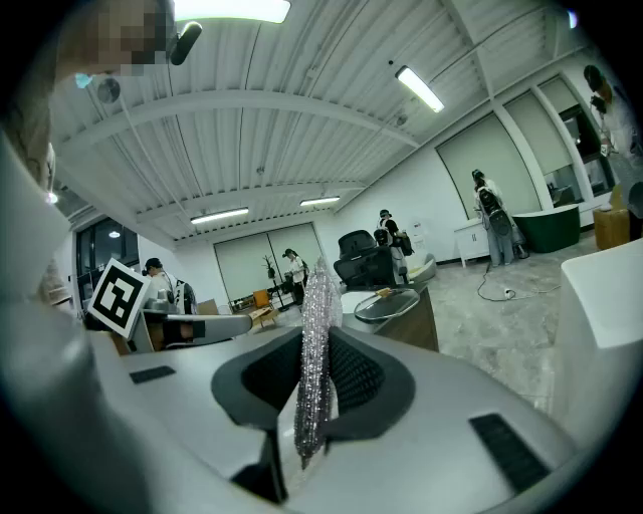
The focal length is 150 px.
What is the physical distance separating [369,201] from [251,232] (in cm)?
378.5

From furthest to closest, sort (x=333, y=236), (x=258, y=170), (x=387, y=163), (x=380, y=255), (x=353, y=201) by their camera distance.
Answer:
(x=333, y=236)
(x=353, y=201)
(x=387, y=163)
(x=258, y=170)
(x=380, y=255)

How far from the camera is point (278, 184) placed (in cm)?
312.6

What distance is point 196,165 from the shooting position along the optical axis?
1668mm

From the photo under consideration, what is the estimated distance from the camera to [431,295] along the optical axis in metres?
1.957

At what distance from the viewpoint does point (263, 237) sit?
184.69 inches

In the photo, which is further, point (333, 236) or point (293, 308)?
point (333, 236)

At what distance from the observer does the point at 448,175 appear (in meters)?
2.465

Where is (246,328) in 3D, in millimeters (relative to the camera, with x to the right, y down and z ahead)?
(-87, 89, 159)

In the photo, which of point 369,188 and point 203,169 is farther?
point 369,188

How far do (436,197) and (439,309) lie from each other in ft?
8.574

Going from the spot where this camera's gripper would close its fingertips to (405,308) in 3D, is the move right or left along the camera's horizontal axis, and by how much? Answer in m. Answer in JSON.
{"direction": "right", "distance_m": 0.348}

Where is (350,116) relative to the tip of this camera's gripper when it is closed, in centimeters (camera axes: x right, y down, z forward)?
(41.2, -189.7, 150.6)

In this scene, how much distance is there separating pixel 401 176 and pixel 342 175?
1539 millimetres

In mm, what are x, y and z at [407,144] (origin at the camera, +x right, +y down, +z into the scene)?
(2043, -2572, 2804)

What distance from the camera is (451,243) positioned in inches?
107.94

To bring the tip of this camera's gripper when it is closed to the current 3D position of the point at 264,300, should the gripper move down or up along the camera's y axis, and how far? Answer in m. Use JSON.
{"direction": "down", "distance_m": 1.280}

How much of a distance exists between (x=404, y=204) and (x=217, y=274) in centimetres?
556.1

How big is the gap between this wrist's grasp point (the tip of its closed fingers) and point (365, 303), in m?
0.727

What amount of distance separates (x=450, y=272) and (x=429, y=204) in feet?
5.349

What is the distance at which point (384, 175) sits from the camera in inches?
148.45

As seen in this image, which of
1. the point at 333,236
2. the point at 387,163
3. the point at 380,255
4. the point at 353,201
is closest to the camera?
the point at 380,255

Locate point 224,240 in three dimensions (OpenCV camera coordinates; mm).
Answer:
(-2932, -412, 4213)

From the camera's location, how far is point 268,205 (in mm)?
3899

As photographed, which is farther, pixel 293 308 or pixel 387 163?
pixel 293 308

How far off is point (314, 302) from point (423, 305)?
0.785 metres

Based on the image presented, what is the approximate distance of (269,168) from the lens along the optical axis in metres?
2.471
